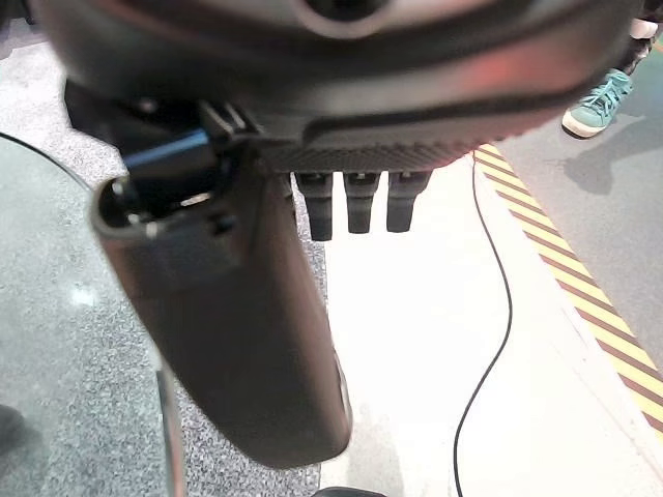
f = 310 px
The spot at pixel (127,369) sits 18 inches from the camera.
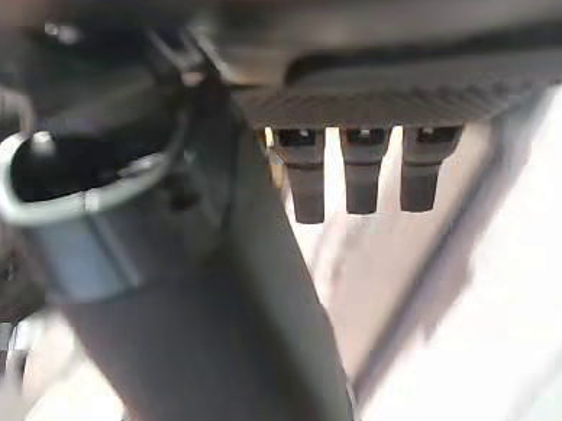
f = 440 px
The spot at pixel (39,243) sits 2 inches from the camera.
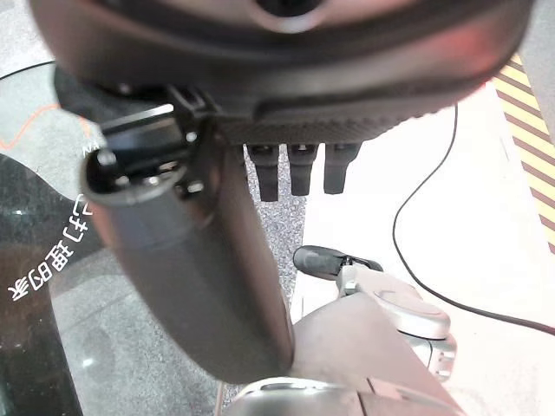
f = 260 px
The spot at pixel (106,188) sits 2 inches from the camera.
